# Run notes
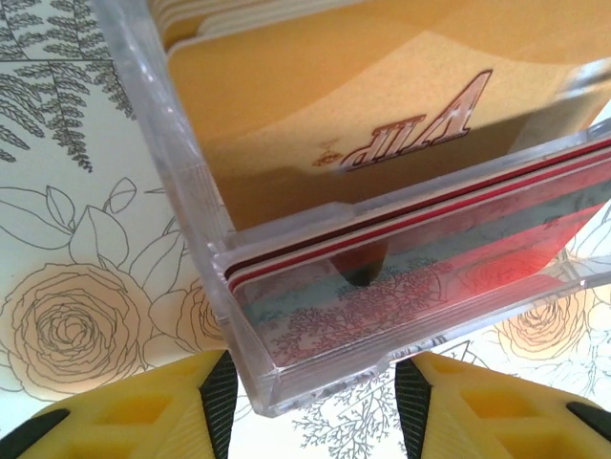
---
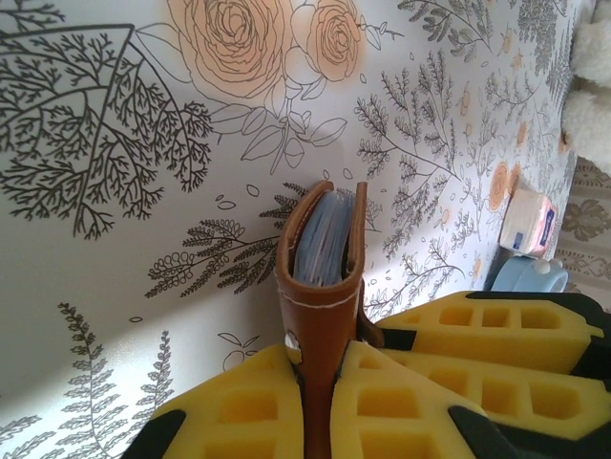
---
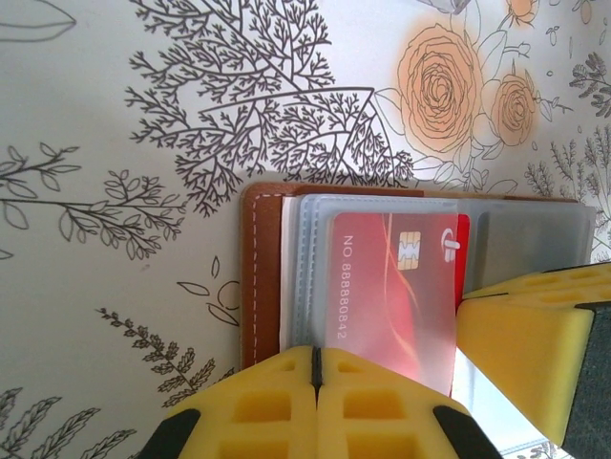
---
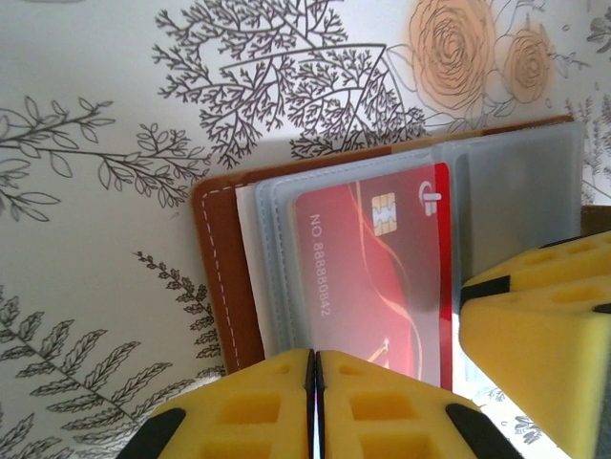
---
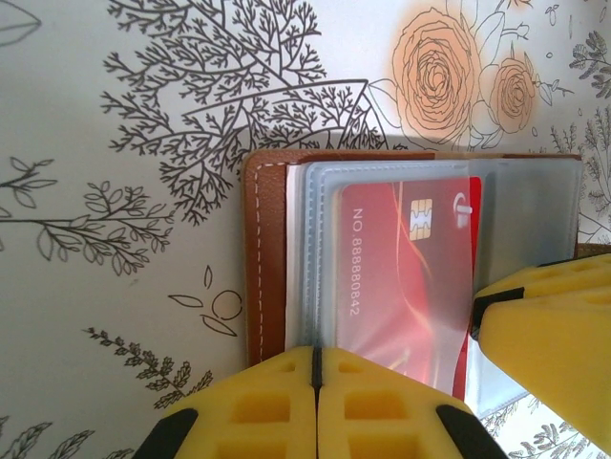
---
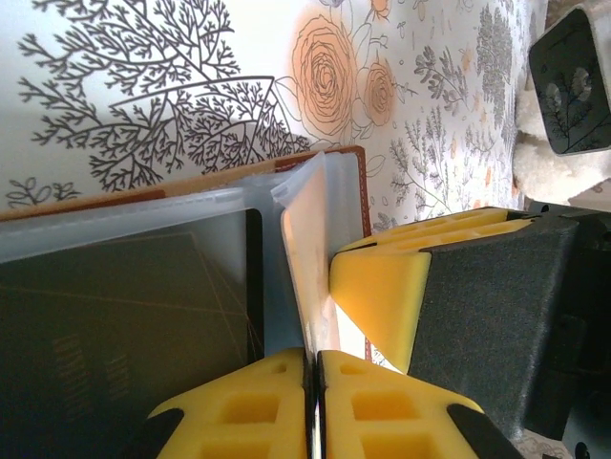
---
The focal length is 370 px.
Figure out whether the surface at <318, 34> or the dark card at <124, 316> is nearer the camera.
The dark card at <124, 316>
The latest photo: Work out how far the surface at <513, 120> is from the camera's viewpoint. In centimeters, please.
About 45.1 centimetres
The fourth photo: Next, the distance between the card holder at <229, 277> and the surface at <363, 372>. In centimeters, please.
About 3.8 centimetres
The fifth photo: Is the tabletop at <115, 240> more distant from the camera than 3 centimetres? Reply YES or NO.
YES
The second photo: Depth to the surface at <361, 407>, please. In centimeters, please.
About 6.9 centimetres
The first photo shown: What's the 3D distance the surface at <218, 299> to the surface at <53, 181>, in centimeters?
About 5.4 centimetres
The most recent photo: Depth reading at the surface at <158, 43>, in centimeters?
About 7.9 centimetres
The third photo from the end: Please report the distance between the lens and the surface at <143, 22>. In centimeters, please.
About 7.7 centimetres
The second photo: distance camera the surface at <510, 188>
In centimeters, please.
About 32.1 centimetres
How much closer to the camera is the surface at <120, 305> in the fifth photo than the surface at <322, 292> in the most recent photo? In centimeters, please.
4.1 centimetres
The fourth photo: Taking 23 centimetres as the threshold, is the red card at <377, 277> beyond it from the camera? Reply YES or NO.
NO
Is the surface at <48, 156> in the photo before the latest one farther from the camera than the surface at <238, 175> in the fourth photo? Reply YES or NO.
NO
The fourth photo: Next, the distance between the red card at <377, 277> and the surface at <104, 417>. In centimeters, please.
About 7.6 centimetres
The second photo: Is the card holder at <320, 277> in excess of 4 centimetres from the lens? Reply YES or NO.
YES
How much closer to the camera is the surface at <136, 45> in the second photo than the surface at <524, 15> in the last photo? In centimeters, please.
34.8 centimetres
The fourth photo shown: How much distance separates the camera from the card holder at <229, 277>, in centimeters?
About 9.1 centimetres
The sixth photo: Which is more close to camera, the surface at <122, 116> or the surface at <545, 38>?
The surface at <122, 116>
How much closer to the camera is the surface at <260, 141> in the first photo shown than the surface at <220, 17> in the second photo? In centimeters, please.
3.4 centimetres
